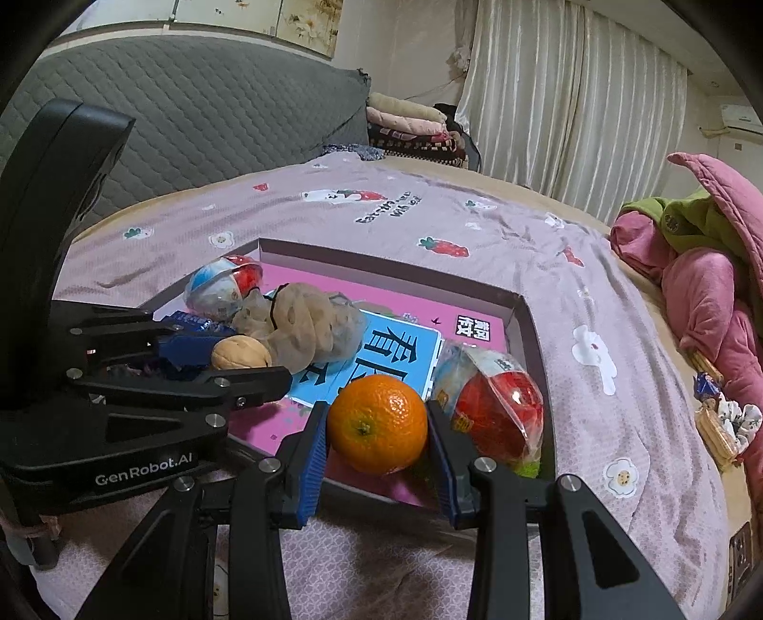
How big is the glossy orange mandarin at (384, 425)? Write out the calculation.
Physical size: about 3.7 cm
Edge pixels: (327, 425), (427, 425)
Size in the image = 427 - 327 = 100 px
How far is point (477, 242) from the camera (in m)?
0.457
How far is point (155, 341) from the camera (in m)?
0.121
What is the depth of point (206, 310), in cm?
20.4
